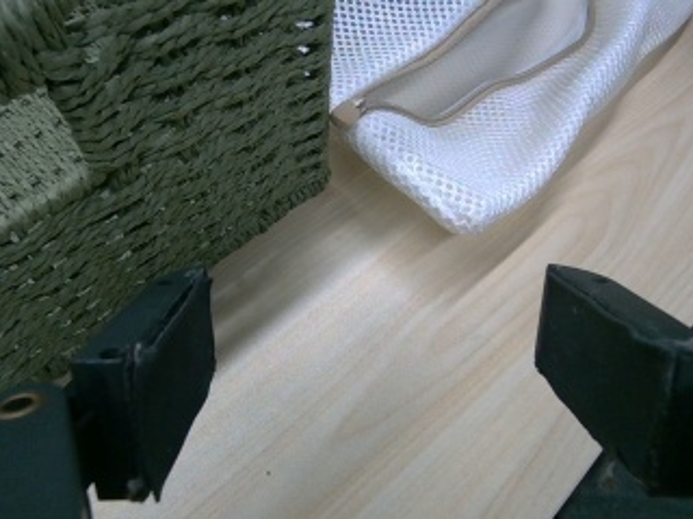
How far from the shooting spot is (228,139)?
0.152 m

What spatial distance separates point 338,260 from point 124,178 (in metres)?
0.095

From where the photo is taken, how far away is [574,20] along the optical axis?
11.46 inches

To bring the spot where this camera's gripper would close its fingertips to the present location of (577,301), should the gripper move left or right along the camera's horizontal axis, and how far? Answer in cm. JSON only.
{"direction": "right", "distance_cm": 3.3}

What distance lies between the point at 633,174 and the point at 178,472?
0.250 m

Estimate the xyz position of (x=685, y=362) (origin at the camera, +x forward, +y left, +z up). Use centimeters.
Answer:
(6.4, -4.6, -1.4)

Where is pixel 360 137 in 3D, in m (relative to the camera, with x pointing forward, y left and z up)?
(0.194, -0.006, 0.050)

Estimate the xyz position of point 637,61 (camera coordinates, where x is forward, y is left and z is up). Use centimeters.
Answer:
(27.3, -16.8, 11.5)

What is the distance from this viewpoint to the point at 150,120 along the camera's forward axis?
125mm

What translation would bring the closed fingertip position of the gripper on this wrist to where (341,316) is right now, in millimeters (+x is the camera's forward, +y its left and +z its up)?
(74, 10, -15)

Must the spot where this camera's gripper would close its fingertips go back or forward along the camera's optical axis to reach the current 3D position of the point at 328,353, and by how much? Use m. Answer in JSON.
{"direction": "forward", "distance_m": 0.066}

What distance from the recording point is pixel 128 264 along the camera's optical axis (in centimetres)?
15.6

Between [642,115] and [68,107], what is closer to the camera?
[68,107]

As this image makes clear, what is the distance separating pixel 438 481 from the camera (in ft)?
0.524

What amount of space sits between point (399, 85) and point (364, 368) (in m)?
0.137

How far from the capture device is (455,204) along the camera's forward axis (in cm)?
18.2

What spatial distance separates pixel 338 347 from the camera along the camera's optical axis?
181 mm

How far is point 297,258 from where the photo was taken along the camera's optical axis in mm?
199

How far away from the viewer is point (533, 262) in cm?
20.9

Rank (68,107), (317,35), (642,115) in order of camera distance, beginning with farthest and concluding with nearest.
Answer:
1. (642,115)
2. (317,35)
3. (68,107)

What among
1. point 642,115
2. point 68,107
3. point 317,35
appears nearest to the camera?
point 68,107

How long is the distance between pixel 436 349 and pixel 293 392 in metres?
0.058

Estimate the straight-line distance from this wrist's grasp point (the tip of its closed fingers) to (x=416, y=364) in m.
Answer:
0.077

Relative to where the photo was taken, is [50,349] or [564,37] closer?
[50,349]

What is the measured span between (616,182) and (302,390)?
0.188 m

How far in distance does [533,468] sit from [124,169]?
164mm

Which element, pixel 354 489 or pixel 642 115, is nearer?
pixel 354 489
